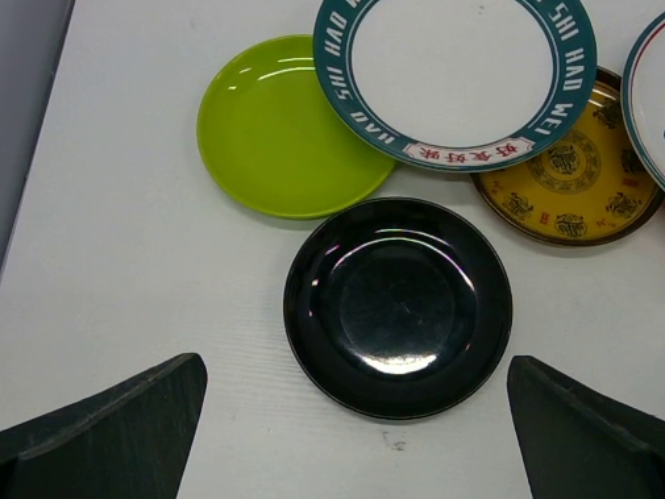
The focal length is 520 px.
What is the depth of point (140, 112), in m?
0.393
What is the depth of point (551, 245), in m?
0.365
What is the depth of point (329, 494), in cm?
32.6
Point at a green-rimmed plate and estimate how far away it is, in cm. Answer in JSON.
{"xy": [454, 61], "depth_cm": 37.4}
